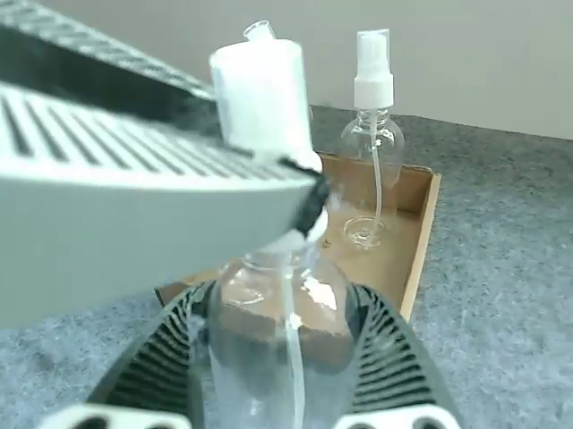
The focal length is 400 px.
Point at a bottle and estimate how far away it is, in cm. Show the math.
Location: (372, 138)
Endpoints: (341, 139), (403, 139)
Apparent size = 403 - 341 = 62 px
Physical size ~ 3.8 cm
Distance from the camera = focal length * physical size / apparent size = 400 * 3.8 / 62 = 24.5 cm
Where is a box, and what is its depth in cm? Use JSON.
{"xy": [389, 268], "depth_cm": 28.0}
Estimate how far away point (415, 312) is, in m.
0.253
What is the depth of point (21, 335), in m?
0.254
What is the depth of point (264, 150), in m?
0.082
